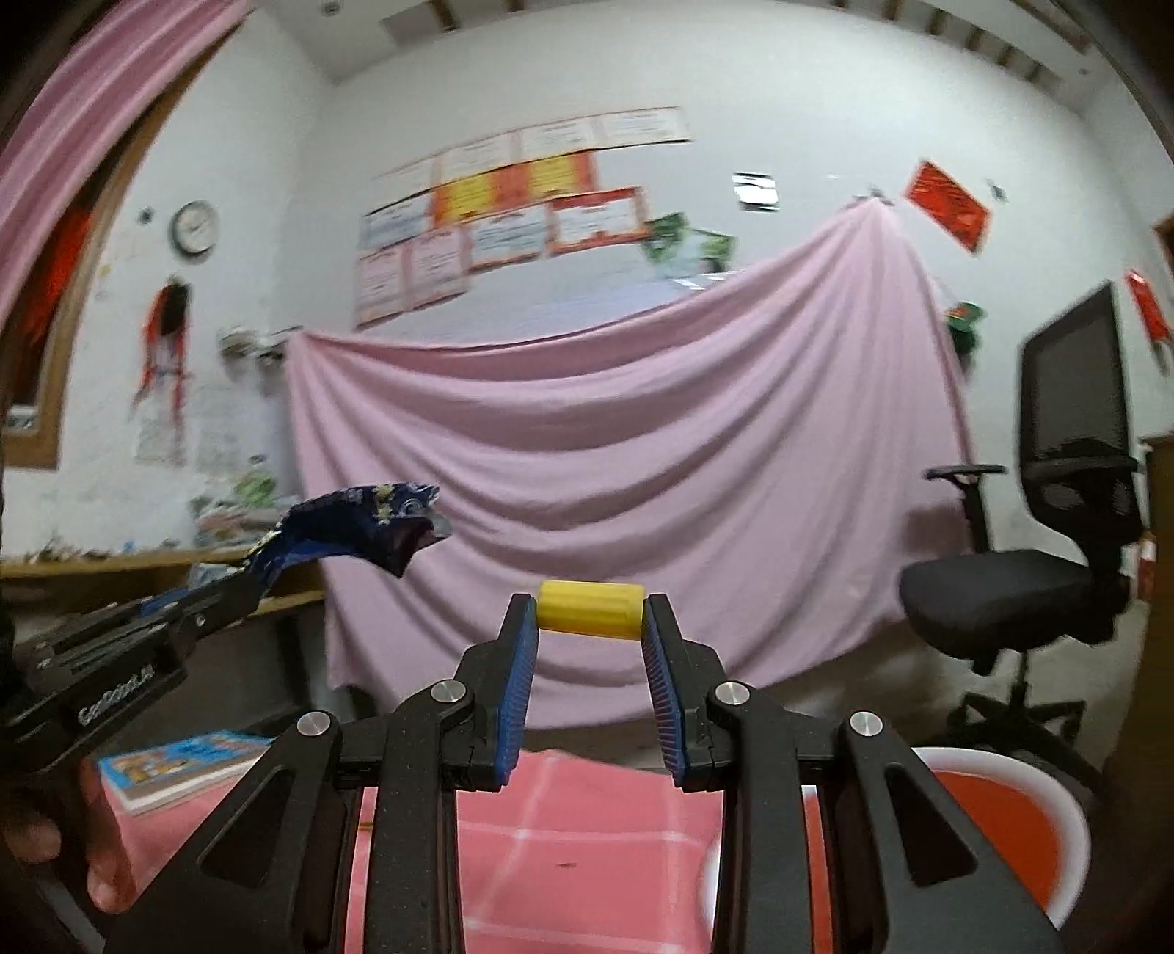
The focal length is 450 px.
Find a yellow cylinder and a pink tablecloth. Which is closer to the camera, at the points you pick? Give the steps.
Yellow cylinder: pixel (591, 611), depth ≈ 11.9 cm
Pink tablecloth: pixel (580, 845), depth ≈ 23.2 cm
Compare the depths: 11.9 < 23.2
Closer to the camera: yellow cylinder
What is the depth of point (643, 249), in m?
1.100
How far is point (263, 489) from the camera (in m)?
1.047
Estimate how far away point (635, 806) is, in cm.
27.4
